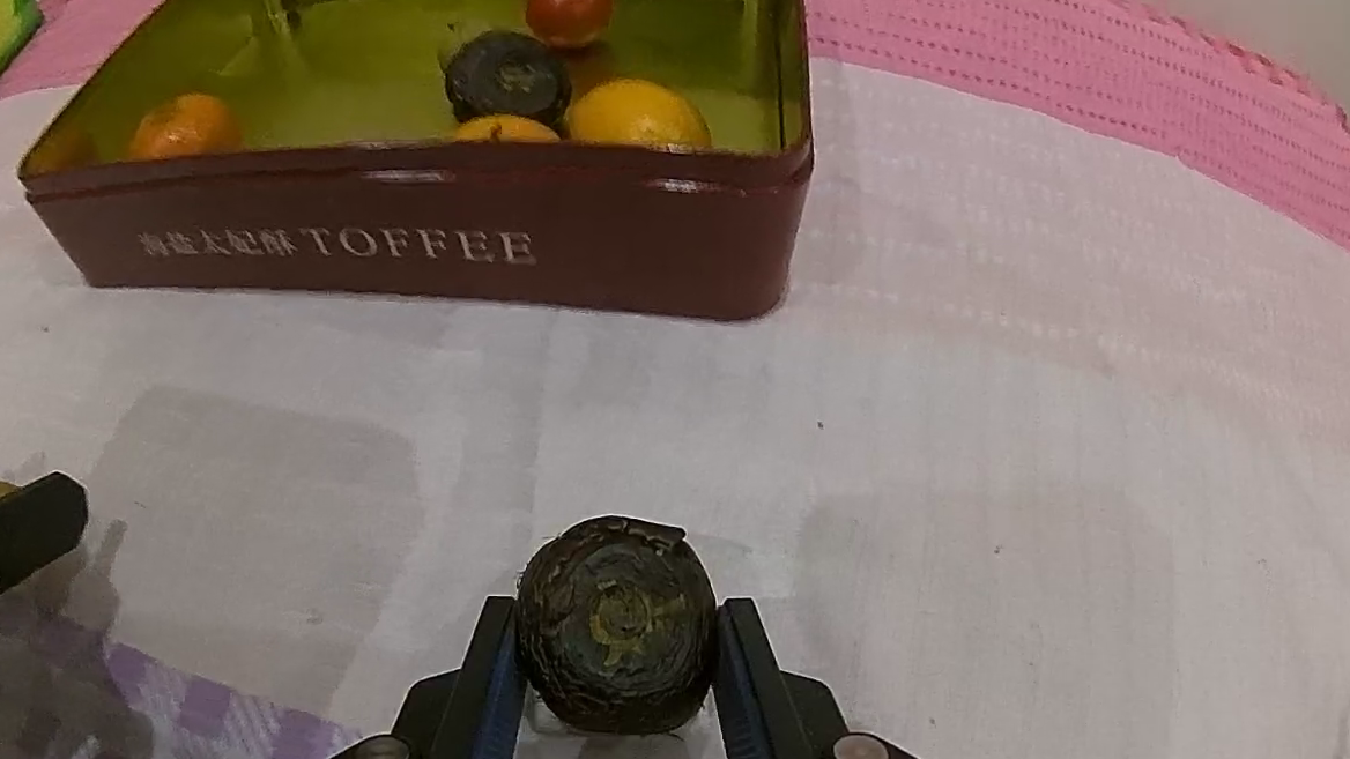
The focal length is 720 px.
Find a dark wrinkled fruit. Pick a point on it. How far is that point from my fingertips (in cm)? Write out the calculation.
Where the fingertips would meet: pixel (623, 635), depth ≈ 12.9 cm
Dark wrinkled fruit: pixel (618, 610), depth ≈ 10.8 cm
Forward = object depth - fingertip depth = 10.8 - 12.9 = -2.1 cm
Right of the fingertips ≈ -0.1 cm
Down from the fingertips ≈ -1.0 cm
Distance = sqrt(forward^2 + right^2 + down^2) = sqrt((-2.1)^2 + (-0.1)^2 + (-1.0)^2) = 2.3 cm
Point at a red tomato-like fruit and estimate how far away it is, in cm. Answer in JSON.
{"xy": [566, 10], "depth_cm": 21.5}
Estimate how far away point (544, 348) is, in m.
0.172
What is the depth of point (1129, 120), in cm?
22.4
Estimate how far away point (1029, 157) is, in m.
0.209
